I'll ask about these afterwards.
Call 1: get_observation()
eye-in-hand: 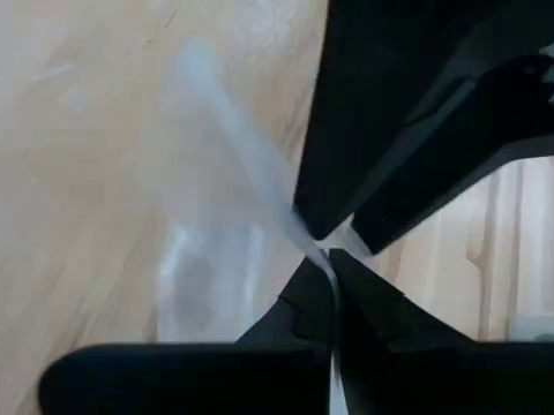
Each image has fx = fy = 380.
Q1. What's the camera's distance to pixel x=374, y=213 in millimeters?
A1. 126 mm.

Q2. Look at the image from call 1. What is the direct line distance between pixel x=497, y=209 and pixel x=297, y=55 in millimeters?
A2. 254 mm.

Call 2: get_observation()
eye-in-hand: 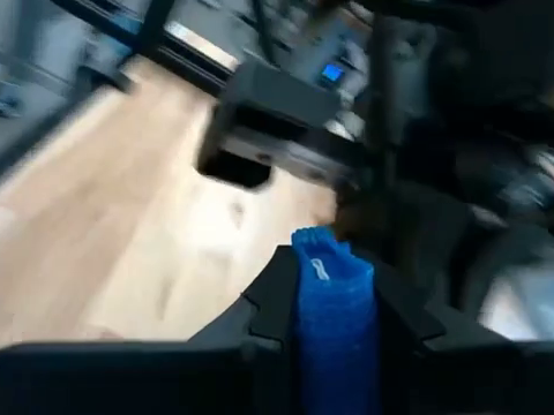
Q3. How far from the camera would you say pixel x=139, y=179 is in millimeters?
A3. 359 mm.

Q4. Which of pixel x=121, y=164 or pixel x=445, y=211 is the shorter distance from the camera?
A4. Pixel x=445, y=211.

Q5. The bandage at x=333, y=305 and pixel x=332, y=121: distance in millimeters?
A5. 60 mm.

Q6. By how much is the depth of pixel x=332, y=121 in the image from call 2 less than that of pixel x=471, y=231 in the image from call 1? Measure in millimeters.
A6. 212 mm.

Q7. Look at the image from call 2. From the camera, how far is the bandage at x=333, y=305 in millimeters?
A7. 73 mm.

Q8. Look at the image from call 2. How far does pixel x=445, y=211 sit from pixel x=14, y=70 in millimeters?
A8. 1629 mm.

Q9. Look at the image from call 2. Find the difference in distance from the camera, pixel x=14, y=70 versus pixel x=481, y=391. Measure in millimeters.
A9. 1288 mm.

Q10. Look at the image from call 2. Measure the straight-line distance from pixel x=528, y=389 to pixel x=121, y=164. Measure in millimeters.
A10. 370 mm.

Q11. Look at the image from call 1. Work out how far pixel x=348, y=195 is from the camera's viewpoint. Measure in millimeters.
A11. 94 mm.

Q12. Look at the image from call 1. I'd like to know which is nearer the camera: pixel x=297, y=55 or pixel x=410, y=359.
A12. Pixel x=410, y=359.

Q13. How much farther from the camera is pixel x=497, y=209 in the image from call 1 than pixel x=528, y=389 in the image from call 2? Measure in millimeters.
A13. 320 mm.

